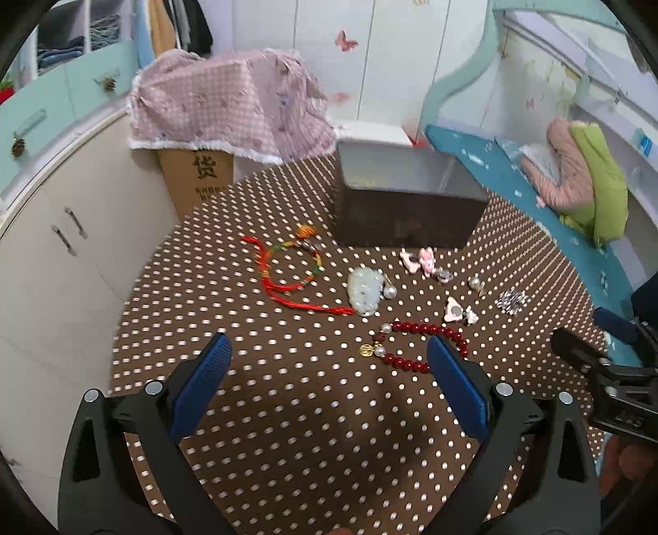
For my lab report, what is the width of the pale jade pendant @ [364, 292], in cm? Tell me briefly.
About 2.7 centimeters, judging by the image.

Which is more close to camera, the dotted brown bench @ [313, 432] or the pale jade pendant @ [364, 292]? Tell me briefly.
Pretty sure it's the dotted brown bench.

